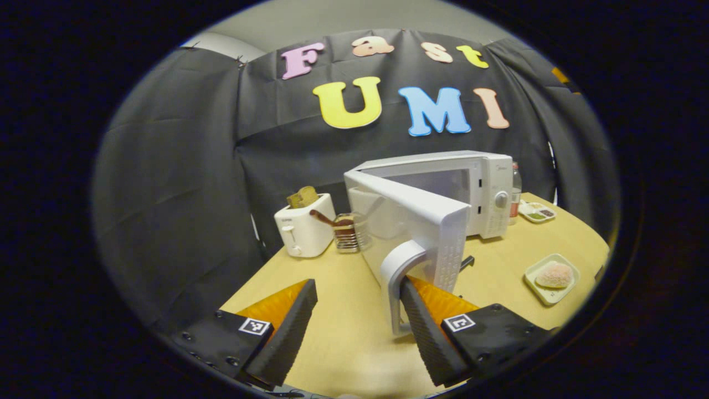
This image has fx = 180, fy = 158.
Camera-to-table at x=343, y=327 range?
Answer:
25.0 cm
